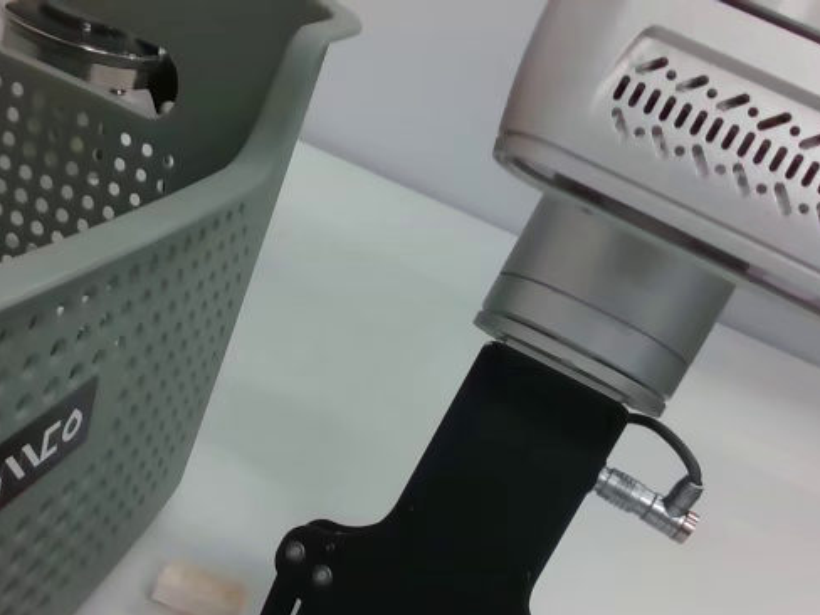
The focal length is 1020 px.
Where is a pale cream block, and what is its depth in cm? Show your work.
Pixel: (195, 593)
Endpoints: (159, 574), (238, 614)
Span in pixels = √((238 − 159)² + (614 − 574)²) = 89 px
Physical span ≈ 3.1 cm
Distance = focal length × physical span ÷ span in pixels = 1020 × 3.1 ÷ 89 = 35.5 cm
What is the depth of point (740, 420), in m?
0.647
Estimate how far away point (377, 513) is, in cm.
44.3
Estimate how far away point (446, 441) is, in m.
0.260
